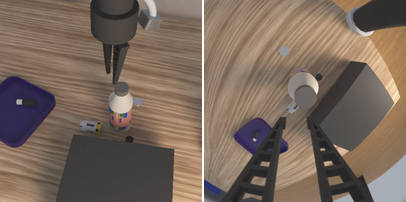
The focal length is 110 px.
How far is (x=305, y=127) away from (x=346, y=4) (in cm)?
117.9

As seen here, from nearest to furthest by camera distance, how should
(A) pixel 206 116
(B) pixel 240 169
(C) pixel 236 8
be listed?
(C) pixel 236 8, (A) pixel 206 116, (B) pixel 240 169

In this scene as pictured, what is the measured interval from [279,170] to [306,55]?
51.0 cm

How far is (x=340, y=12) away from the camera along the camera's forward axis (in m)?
0.206

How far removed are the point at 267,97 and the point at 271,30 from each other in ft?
0.607

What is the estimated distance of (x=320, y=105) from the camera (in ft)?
0.963

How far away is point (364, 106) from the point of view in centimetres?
23.6

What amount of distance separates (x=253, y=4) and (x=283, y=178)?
766 millimetres

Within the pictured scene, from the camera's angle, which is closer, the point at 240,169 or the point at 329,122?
the point at 329,122

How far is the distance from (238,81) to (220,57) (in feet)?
0.322

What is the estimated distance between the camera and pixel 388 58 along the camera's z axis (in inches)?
36.74

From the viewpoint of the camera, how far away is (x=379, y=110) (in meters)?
0.247

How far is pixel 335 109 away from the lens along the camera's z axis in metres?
0.231

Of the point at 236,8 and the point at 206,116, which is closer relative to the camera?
the point at 236,8

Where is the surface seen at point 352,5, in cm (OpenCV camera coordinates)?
(50.7, -96.7, 68.6)

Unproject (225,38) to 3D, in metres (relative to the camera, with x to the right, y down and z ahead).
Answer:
(-0.224, -0.181, 0.200)

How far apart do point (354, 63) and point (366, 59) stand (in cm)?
7.0

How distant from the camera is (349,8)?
2.303 ft

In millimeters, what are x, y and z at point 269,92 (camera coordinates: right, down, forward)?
(-98, -23, 280)

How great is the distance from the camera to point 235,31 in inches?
7.83

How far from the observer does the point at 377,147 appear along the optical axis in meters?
1.576

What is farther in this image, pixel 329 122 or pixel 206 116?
pixel 206 116

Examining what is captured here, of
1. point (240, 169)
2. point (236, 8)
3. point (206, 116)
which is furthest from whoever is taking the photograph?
point (240, 169)
